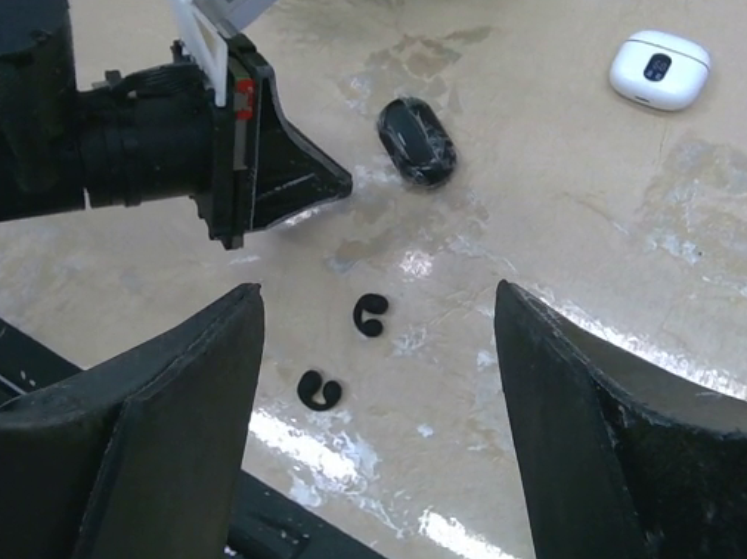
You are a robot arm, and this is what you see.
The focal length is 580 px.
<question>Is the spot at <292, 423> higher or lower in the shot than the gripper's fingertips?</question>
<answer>lower</answer>
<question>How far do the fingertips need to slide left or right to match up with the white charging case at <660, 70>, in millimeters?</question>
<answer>167 mm right</answer>
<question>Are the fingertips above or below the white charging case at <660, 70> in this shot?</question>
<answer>below</answer>
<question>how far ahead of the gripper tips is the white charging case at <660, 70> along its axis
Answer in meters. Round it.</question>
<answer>around 0.21 m</answer>
